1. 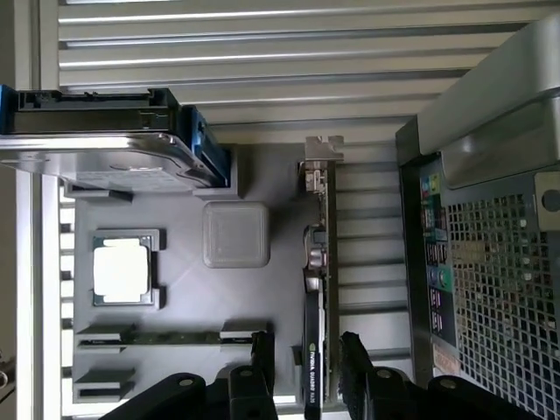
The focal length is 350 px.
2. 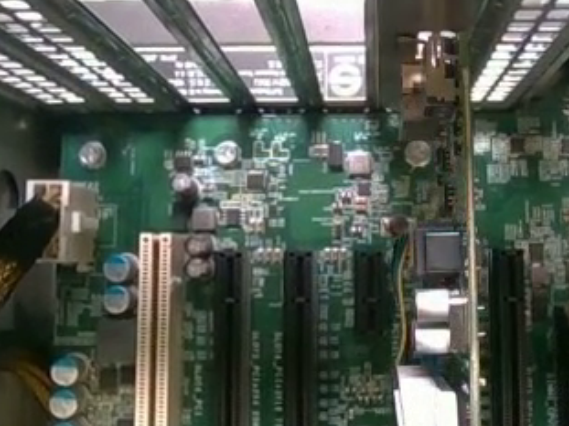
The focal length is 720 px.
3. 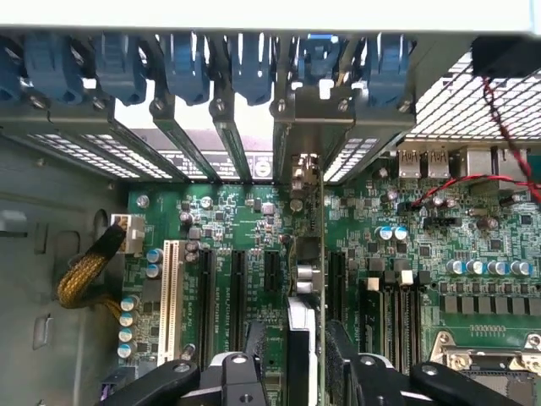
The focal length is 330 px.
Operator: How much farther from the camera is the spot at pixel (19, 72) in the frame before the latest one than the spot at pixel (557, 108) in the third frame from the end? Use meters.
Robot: 0.048 meters
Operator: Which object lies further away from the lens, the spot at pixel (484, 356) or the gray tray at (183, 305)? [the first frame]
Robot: the gray tray at (183, 305)
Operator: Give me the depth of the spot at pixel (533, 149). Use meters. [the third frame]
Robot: roughly 0.197 meters
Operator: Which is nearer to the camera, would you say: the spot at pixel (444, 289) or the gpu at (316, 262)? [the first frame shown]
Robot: the gpu at (316, 262)
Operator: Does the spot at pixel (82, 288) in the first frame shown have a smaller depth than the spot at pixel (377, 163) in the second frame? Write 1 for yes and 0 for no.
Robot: 0
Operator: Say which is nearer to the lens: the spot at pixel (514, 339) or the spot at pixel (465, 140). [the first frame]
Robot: the spot at pixel (514, 339)
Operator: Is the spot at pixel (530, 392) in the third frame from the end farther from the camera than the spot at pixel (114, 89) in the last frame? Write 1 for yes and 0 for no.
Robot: 1
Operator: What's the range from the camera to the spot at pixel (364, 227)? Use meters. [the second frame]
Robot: roughly 0.220 meters
